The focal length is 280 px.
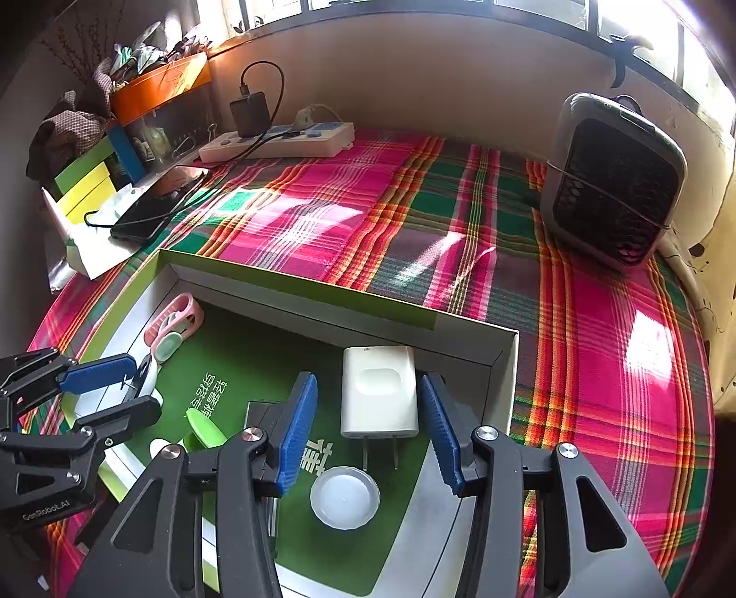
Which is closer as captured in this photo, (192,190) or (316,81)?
(192,190)

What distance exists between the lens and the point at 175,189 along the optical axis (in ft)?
0.933

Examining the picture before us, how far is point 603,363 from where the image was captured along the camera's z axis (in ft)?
0.433

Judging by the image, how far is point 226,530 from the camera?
1.64 inches

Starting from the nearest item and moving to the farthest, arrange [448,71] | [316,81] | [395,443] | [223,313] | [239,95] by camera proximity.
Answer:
[395,443] → [223,313] → [448,71] → [316,81] → [239,95]

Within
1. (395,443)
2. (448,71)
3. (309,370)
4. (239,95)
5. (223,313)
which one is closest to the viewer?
(395,443)

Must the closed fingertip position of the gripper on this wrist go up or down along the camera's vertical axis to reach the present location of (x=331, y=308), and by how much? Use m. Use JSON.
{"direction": "up", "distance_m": 0.037}

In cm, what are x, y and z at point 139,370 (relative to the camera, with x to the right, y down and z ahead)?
(-13.5, 3.7, 12.5)

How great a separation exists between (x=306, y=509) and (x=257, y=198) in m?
0.272

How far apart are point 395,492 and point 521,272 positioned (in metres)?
0.164

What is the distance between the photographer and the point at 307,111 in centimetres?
32.0

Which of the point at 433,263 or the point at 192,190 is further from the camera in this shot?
the point at 192,190

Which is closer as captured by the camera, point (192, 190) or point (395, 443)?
point (395, 443)

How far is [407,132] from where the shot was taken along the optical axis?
35.2cm

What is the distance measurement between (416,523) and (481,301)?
0.433 feet

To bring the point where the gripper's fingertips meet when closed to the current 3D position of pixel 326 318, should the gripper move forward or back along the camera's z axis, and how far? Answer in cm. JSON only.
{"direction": "forward", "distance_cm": 2.3}

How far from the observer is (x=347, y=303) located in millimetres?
138

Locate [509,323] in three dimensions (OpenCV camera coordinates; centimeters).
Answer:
(8.7, 0.9, 15.6)

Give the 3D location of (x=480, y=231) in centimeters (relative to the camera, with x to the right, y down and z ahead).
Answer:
(9.2, -6.2, 20.9)

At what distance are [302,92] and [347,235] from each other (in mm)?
358

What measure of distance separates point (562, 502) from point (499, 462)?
2.3cm

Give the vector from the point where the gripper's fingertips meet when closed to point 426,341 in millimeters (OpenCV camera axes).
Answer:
(29, -20, 9)

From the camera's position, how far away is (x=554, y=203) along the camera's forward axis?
0.179 metres

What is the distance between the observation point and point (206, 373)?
14.7cm

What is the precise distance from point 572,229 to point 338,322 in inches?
7.79

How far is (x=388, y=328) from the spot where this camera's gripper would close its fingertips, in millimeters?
30

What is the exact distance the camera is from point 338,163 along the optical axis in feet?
0.971
